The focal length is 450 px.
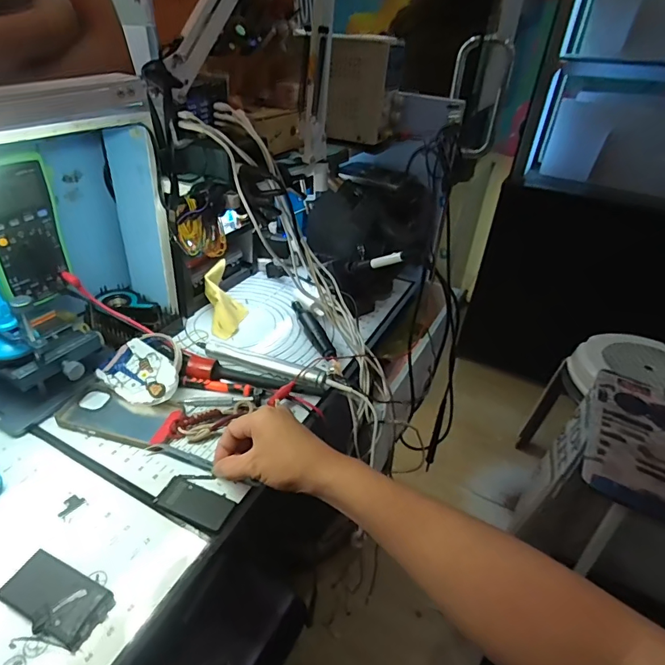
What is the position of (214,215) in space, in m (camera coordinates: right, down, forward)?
(-0.147, -0.145, 0.550)

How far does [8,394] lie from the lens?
20.18 inches

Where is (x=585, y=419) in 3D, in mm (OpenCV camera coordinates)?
(409, 141, 752)

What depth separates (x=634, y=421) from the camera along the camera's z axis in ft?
2.27

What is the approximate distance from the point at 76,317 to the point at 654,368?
1.30 metres

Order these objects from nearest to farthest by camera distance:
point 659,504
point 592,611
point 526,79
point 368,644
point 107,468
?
point 592,611
point 107,468
point 659,504
point 368,644
point 526,79

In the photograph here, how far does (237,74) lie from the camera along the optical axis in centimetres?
65.0

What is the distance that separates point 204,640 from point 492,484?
89.8 cm

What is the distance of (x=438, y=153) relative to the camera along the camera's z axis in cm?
73.9

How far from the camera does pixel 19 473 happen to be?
1.466ft

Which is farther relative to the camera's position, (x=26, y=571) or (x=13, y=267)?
(x=13, y=267)

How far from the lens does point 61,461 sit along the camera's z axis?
0.46 metres

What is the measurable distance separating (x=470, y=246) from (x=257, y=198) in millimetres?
1633

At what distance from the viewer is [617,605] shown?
1.023 feet

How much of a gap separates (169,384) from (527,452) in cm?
135.3

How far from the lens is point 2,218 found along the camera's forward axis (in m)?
0.46

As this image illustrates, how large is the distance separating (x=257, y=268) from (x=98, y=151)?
0.33 metres

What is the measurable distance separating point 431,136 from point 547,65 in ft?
2.98

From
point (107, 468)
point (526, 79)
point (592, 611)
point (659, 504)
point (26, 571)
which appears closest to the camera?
point (592, 611)

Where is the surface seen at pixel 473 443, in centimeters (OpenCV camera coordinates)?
(46.8, 37.1, 153.2)

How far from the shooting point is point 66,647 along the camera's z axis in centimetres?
33.4

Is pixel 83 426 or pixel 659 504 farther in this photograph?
pixel 659 504

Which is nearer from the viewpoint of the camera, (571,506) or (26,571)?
(26,571)
